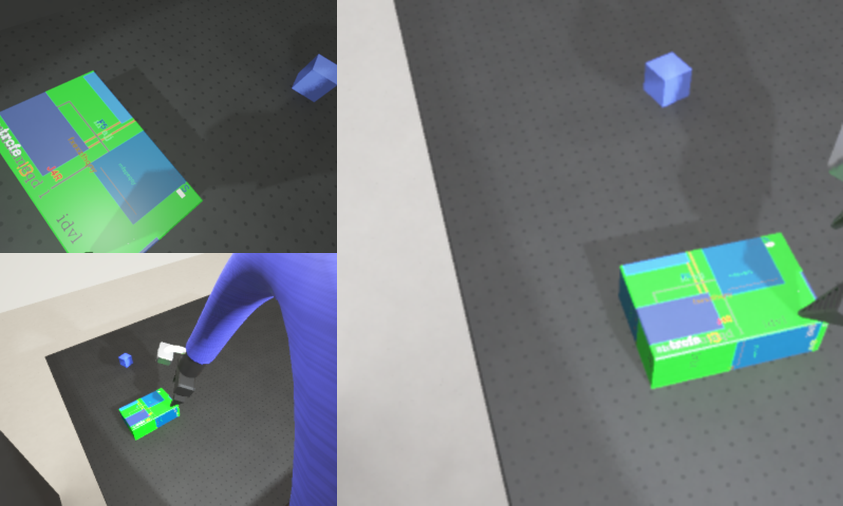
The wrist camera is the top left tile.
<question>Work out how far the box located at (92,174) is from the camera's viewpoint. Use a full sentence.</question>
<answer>The box located at (92,174) has a depth from the camera of 6.1 inches.</answer>
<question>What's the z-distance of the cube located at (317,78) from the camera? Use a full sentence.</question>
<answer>Measured from the camera, the cube located at (317,78) is 11.7 inches away.</answer>
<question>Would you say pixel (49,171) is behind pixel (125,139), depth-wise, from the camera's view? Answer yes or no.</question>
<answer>no</answer>
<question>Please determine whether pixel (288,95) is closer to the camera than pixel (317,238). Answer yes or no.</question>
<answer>no</answer>
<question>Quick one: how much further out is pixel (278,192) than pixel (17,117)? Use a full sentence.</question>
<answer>From the viewpoint, pixel (278,192) is farther than pixel (17,117) by approximately 2.8 inches.</answer>
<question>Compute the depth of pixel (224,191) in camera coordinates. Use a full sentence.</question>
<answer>From the lens, pixel (224,191) is about 8.7 inches away.</answer>
